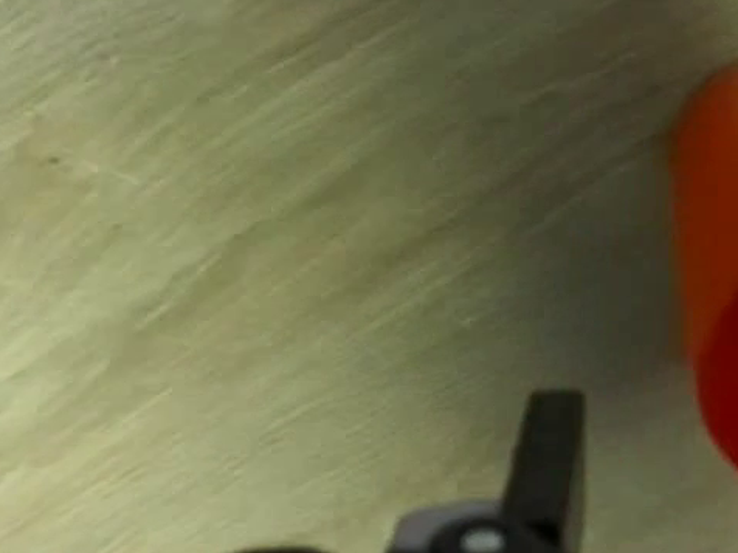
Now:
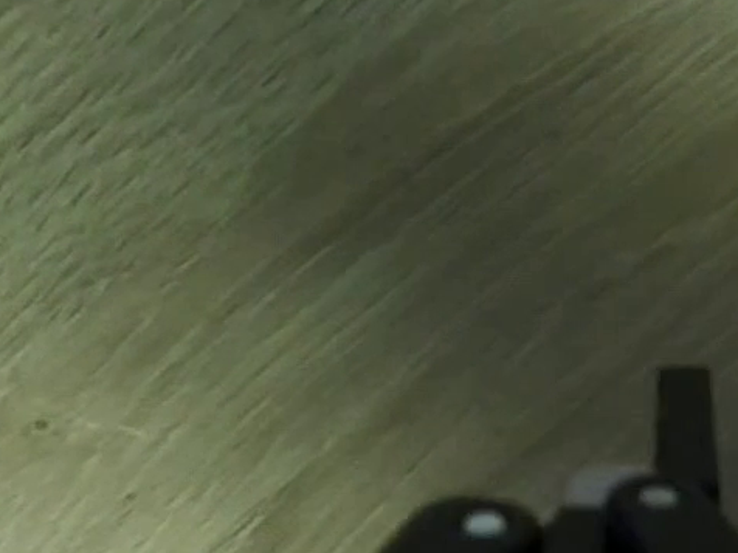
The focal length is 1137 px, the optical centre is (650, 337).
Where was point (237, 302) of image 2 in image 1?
[218, 89]
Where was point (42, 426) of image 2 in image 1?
[53, 163]
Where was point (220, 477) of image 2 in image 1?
[188, 222]
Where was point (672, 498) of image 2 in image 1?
on the gripper
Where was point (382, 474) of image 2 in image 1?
[313, 237]
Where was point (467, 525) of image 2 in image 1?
on the gripper
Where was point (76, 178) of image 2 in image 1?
out of view
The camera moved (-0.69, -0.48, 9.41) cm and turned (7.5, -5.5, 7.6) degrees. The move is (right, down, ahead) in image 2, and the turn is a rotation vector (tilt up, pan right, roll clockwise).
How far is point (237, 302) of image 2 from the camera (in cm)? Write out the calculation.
Match in image 1: (218, 89)
Lens distortion: small
Corrected for the turn = (218, 89) rotated by (-7.5, 5.5, -7.6) degrees = (327, 295)
Shift in x = 327 - 237 = 90 px
Pixels from centre = 327 - 650 = -323 px
Depth = (focal length * move right - pixels from centre * move ahead) / shift = (1137 * (-0.69) - (-323) * 9.41) / 90 = (-784.53 - (-3039.43)) / 90 = 2254.9 / 90 = 25.1 cm
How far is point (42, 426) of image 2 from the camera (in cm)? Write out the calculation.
Match in image 1: (53, 163)
Lens distortion: small
Corrected for the turn = (53, 163) rotated by (-7.5, 5.5, -7.6) degrees = (182, 386)
Shift in x = 182 - 42 = 140 px
Pixels from centre = 182 - 650 = -468 px
Depth = (focal length * move right - pixels from centre * move ahead) / shift = (1137 * (-0.69) - (-468) * 9.41) / 140 = (-784.53 - (-4403.88)) / 140 = 3619.35 / 140 = 25.9 cm
